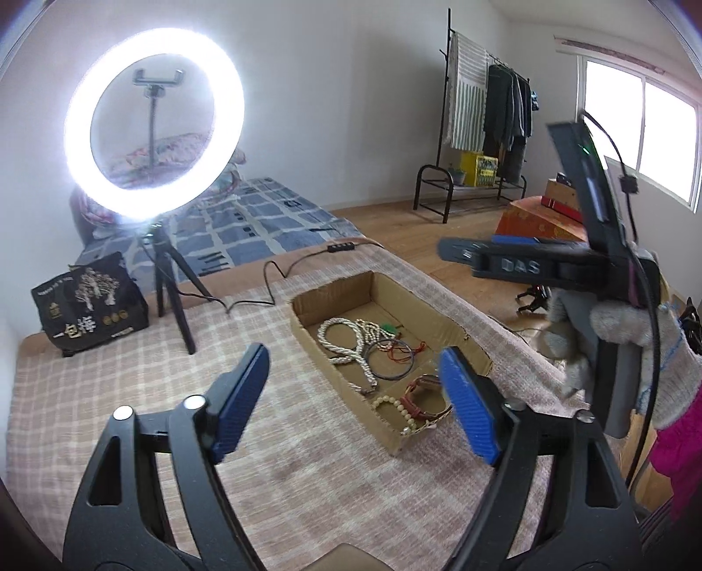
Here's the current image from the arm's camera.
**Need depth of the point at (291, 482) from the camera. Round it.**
22 cm

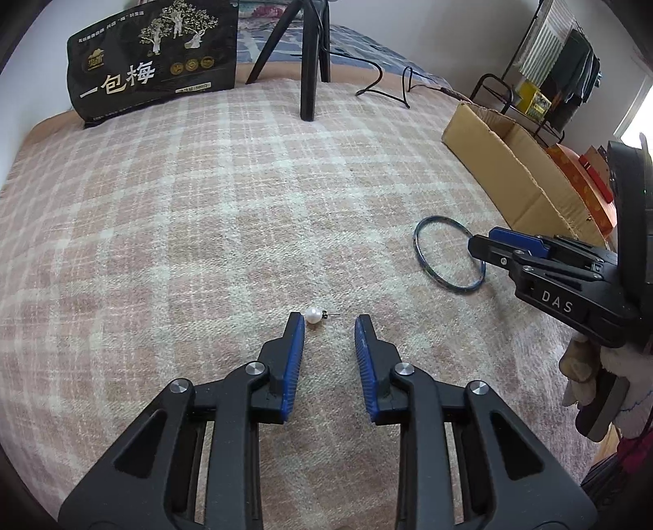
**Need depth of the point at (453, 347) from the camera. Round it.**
14 cm

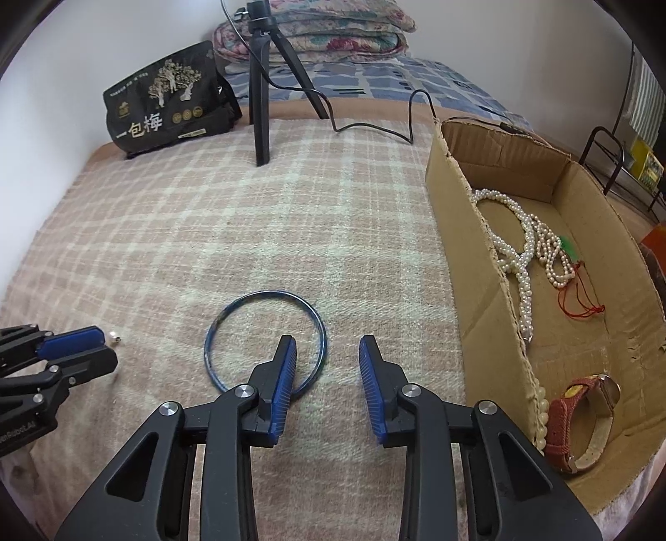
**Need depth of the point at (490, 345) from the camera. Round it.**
9 cm

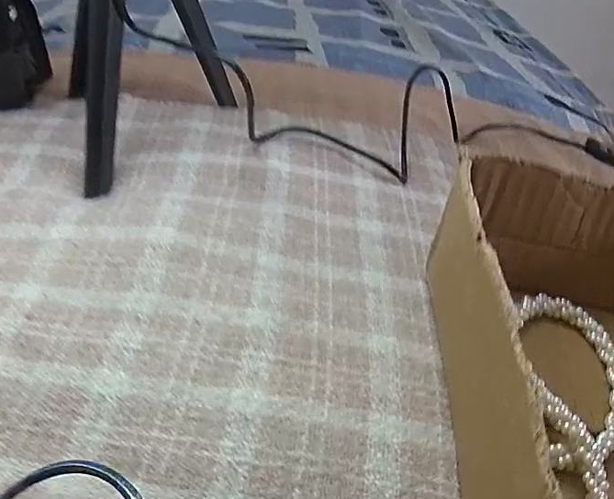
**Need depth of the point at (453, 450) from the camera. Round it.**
18 cm

